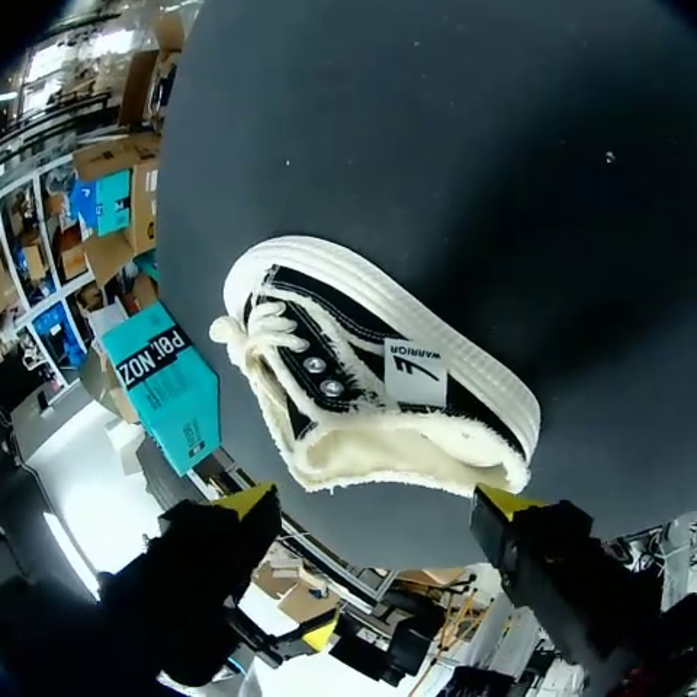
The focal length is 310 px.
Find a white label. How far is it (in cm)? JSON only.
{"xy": [414, 369], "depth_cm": 15.9}
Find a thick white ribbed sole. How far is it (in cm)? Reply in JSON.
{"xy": [333, 265], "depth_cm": 18.9}
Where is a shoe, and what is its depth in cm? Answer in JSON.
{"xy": [372, 392], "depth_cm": 14.9}
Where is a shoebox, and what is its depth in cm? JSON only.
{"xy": [169, 384], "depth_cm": 42.0}
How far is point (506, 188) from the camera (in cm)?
12.3
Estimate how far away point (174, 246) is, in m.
0.349
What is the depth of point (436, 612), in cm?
187.3
